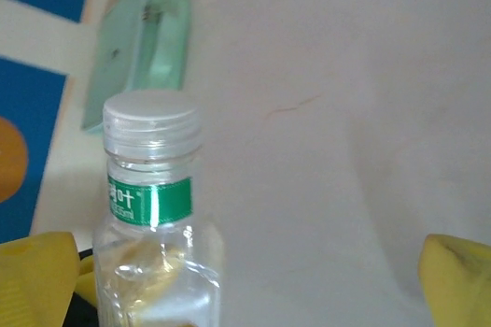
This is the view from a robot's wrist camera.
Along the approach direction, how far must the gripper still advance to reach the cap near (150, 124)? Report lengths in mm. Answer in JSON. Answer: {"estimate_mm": 51}
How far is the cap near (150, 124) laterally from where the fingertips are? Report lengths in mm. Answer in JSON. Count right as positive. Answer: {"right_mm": -36}
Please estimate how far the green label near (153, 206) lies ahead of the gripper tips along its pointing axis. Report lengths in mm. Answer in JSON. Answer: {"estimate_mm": 45}
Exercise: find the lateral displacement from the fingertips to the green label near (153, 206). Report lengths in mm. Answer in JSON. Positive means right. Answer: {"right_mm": -37}
